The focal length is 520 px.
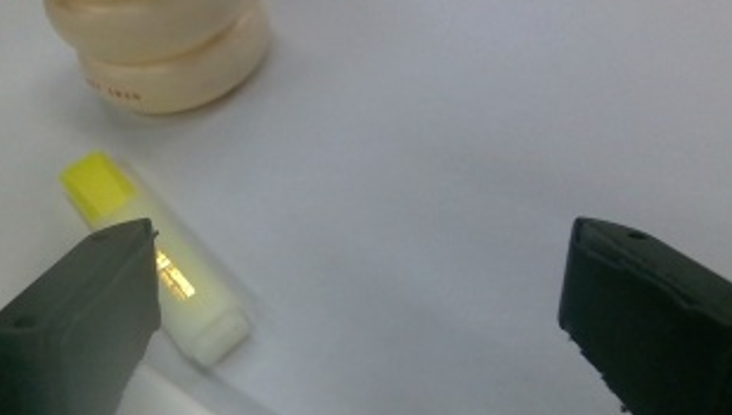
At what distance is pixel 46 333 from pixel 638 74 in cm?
25.9

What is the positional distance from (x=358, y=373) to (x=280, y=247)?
60 millimetres

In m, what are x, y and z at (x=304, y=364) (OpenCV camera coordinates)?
(-0.021, 0.054, 0.175)

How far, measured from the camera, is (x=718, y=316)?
6.9 centimetres

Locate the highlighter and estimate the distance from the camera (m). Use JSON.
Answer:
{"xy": [188, 276], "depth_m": 0.181}

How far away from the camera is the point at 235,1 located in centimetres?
23.0

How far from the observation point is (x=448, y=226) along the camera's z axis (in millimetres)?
204

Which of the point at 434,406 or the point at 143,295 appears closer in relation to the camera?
the point at 143,295

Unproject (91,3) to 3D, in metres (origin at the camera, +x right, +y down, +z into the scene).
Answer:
(-0.115, -0.085, 0.204)

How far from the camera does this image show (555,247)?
195 millimetres

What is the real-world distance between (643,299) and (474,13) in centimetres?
23.7

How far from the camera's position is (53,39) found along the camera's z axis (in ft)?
1.01

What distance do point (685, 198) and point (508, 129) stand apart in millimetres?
71

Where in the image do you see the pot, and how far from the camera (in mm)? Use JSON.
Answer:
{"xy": [145, 8], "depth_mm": 207}

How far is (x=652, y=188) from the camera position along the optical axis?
0.21 meters

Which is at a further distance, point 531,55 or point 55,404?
point 531,55

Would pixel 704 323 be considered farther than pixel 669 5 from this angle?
No

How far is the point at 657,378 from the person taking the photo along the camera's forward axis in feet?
0.26

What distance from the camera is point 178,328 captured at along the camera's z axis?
0.17 m
